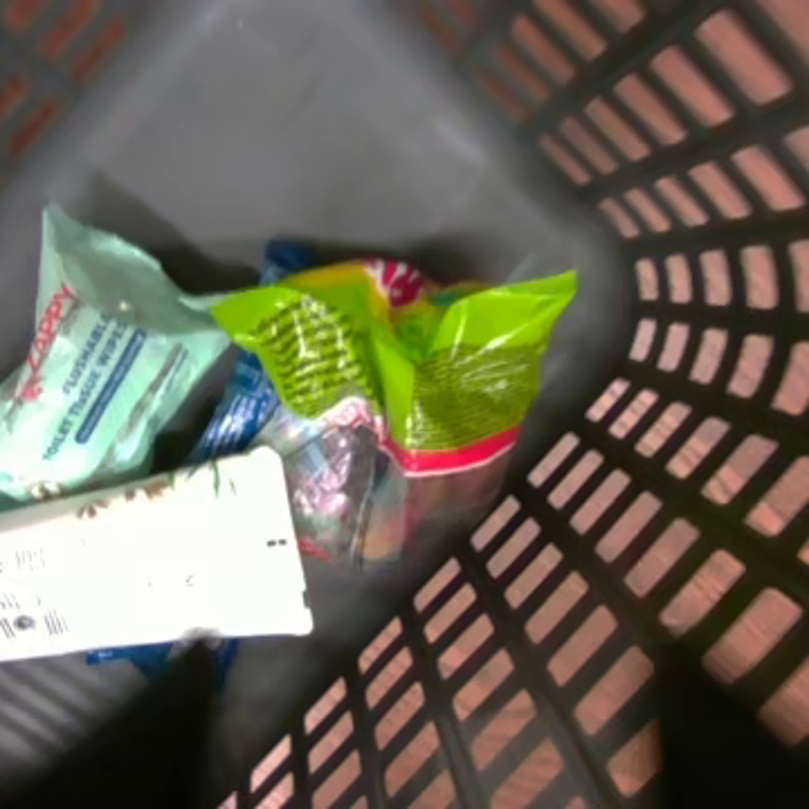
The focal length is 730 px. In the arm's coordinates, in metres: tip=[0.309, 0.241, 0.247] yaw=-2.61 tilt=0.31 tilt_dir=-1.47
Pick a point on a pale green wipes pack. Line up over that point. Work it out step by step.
Pale green wipes pack: at (55, 437)
Where the gripper would land: (354, 398)
Gap right in the picture: about -0.114 m
Gap up in the picture: about -0.010 m
Picture right, in the arm's axes = (cos(yaw), sin(yaw)) = (cos(-2.61), sin(-2.61)) = (-0.862, -0.507)
Picture up, in the arm's axes = (-sin(yaw), cos(yaw)) = (0.507, -0.862)
Move = gap right * picture right + gap up * picture up = -0.114 * (-0.862, -0.507) + (-0.010) * (0.507, -0.862) = (0.093, 0.066) m
Goal = tip + move = (0.309, 0.241) + (0.093, 0.066) = (0.402, 0.307) m
Distance to move = sqrt(0.093^2 + 0.066^2) = 0.114 m
Lined up to begin with (within 0.02 m)? 0.114 >= 0.02, so no
